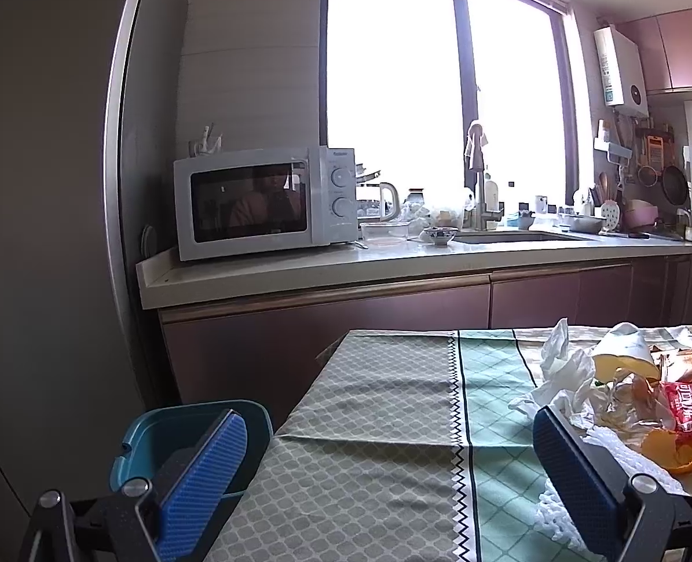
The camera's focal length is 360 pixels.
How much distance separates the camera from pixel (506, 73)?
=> Pixel (506, 73) sits about 1.487m away.
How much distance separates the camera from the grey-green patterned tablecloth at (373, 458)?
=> The grey-green patterned tablecloth at (373, 458) sits about 0.265m away.
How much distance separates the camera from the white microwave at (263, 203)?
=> The white microwave at (263, 203) sits about 0.836m away.
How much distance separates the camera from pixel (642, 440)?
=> Pixel (642, 440) sits about 0.204m away.
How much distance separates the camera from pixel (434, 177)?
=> Pixel (434, 177) sits about 1.451m away.
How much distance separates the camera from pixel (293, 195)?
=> Pixel (293, 195) sits about 0.841m away.
